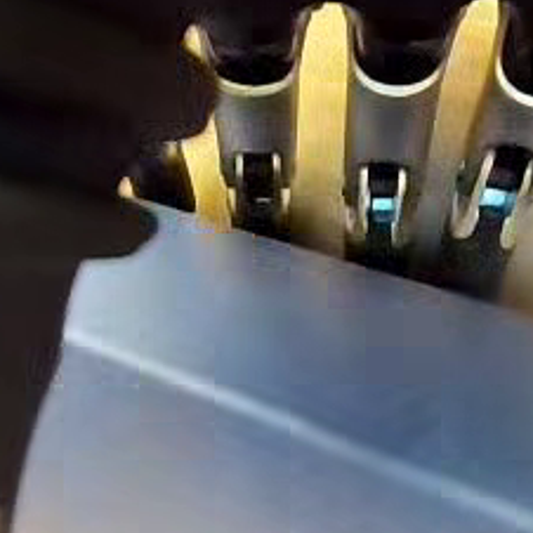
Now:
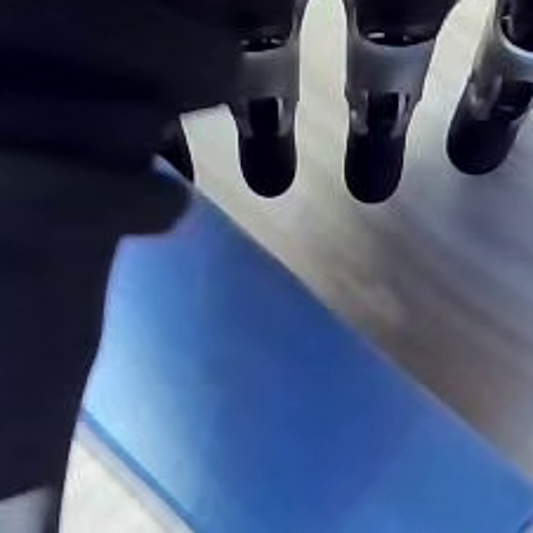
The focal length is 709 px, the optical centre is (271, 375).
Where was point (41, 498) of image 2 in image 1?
on the gripper
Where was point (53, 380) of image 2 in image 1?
on the gripper
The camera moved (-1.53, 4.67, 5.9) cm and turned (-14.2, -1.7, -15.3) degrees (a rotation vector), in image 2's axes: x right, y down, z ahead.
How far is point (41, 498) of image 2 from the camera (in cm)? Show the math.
Same point in image 1: it moves with the camera, so can't triangulate
Depth: about 6.0 cm
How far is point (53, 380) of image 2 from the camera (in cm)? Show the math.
Same point in image 1: it moves with the camera, so can't triangulate
Depth: about 5.6 cm
